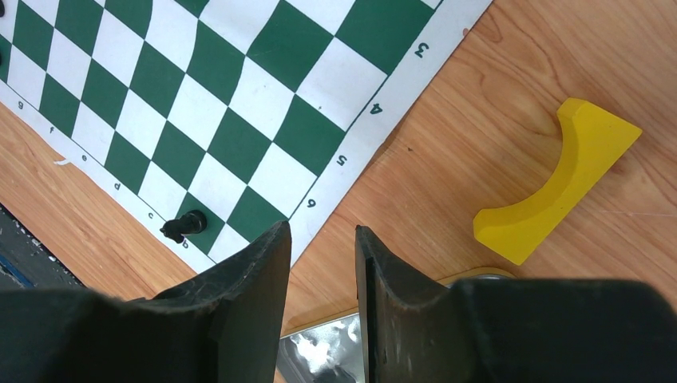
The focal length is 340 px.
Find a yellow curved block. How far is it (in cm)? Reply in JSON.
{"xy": [513, 227], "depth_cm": 15.9}
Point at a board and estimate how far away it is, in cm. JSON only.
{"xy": [222, 105], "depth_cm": 21.8}
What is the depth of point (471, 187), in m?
0.184
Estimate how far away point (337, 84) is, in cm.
19.0
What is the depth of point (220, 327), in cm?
6.2
